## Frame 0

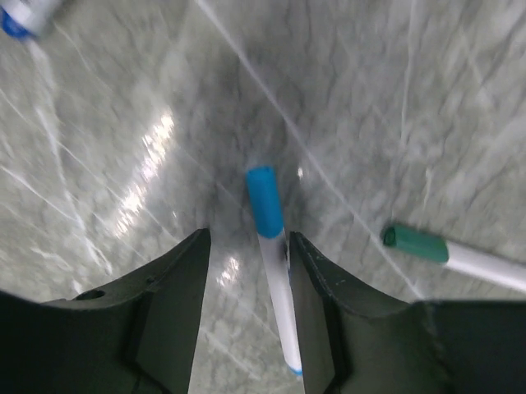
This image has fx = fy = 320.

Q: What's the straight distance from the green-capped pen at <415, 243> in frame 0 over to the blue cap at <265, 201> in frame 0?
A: ~77mm
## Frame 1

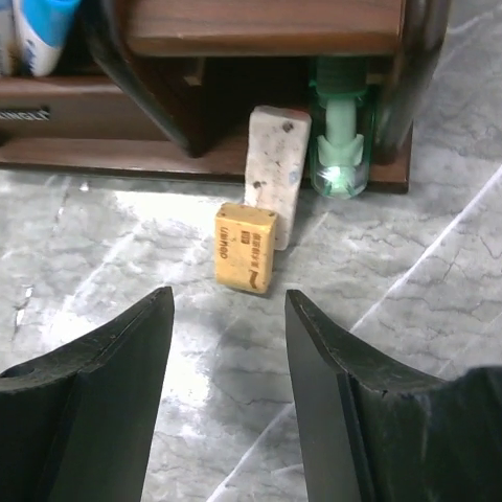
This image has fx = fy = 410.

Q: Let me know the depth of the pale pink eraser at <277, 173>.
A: ~151mm
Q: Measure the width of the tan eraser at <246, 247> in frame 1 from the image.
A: ~22mm
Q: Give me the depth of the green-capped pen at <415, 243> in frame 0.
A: ~154mm
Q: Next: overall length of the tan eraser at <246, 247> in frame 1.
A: ~34mm
